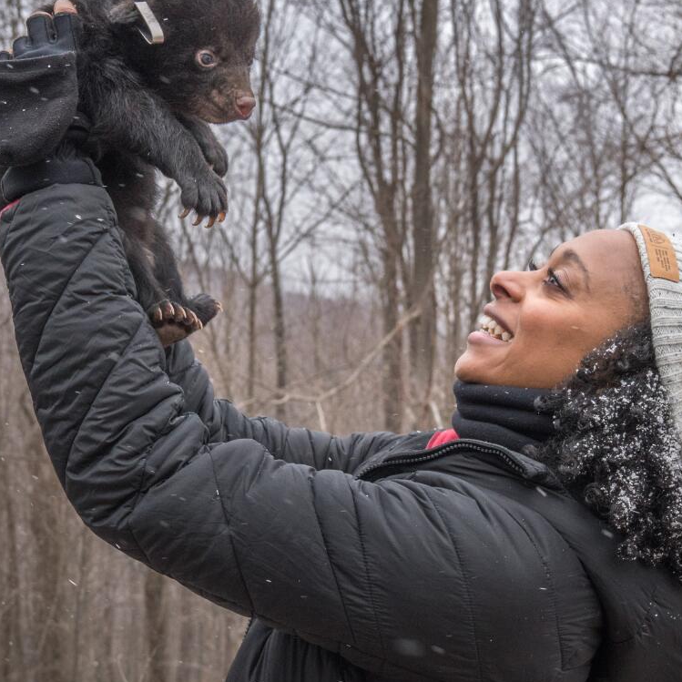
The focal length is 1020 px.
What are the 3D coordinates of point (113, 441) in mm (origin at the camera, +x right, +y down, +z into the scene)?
(-208, 91, 937)

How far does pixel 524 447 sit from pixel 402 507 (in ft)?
0.62

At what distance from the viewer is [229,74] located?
1.35 meters

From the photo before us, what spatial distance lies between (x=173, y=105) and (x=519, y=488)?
683mm

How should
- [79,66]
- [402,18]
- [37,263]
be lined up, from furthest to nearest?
[402,18] > [79,66] > [37,263]

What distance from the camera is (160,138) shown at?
1239 mm

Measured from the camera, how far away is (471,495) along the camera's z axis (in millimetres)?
1017

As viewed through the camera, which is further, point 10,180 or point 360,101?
point 360,101

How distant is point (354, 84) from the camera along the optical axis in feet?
10.2

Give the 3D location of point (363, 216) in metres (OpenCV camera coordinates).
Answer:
(0.07, -0.38, 3.08)

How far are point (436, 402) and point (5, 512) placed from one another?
1.84m

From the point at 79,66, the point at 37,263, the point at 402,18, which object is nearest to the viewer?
the point at 37,263

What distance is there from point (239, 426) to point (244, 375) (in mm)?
2163

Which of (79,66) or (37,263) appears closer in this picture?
(37,263)

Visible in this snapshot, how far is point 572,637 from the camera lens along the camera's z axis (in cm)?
102

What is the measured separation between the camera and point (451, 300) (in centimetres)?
316

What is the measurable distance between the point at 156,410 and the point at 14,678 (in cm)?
366

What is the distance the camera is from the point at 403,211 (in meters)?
3.09

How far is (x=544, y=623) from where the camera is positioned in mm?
992

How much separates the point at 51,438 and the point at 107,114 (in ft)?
1.47

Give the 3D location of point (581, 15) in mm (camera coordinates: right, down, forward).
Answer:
(771, -1045, 3223)

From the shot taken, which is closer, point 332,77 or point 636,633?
point 636,633

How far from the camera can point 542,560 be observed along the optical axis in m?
1.00
